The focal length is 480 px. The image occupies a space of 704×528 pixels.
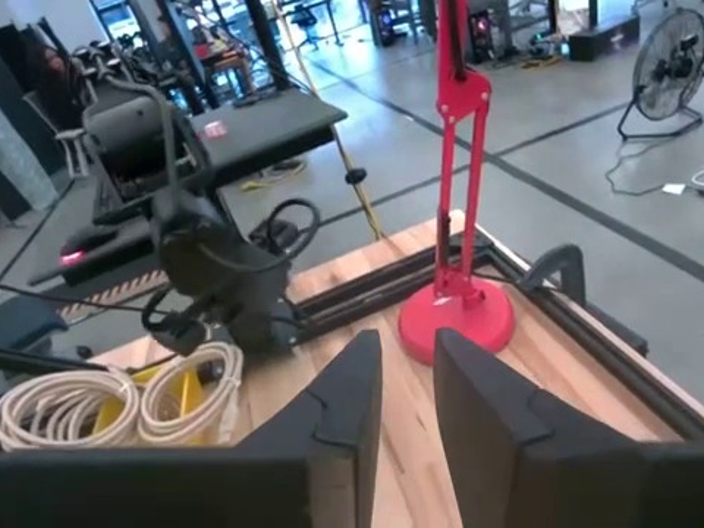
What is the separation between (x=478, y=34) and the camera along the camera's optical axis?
4.80 m

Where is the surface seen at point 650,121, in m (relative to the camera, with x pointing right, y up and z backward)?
(1.751, 0.838, -2.729)

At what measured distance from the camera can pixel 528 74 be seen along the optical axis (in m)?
4.07

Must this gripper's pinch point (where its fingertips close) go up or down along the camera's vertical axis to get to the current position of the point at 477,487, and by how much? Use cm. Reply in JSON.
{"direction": "down", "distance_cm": 1.9}

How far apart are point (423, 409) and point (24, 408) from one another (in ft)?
1.50

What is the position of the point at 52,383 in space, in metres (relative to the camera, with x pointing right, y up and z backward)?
(-0.362, -0.145, -0.580)

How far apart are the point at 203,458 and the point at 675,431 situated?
0.51m

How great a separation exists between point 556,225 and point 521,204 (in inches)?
10.81

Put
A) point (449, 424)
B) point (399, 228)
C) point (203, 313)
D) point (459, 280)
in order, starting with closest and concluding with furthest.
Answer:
1. point (449, 424)
2. point (203, 313)
3. point (459, 280)
4. point (399, 228)

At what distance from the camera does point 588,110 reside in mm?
3104

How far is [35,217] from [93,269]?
14.597ft

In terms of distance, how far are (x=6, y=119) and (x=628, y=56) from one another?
5517mm

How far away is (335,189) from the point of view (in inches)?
127.15

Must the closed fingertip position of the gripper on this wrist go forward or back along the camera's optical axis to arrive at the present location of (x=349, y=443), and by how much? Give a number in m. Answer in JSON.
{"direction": "back", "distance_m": 0.050}

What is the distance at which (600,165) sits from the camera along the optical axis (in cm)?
250.7

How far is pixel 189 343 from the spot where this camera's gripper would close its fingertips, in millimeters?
390

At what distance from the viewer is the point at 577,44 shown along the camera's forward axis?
392.8 cm

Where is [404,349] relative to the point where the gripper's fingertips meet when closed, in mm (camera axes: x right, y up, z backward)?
(54, -91, -503)

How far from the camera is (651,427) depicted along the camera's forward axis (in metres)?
0.43

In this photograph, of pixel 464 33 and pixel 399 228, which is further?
pixel 399 228

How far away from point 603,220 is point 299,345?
1.90 metres

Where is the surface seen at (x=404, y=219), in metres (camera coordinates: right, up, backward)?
(0.289, 0.246, -2.632)

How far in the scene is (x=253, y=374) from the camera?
656 millimetres

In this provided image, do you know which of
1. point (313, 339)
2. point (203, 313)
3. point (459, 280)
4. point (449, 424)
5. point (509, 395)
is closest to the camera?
point (509, 395)

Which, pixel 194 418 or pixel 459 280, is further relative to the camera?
pixel 459 280

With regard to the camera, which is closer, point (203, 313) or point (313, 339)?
point (203, 313)

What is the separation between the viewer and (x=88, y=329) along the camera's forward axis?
251.1 cm
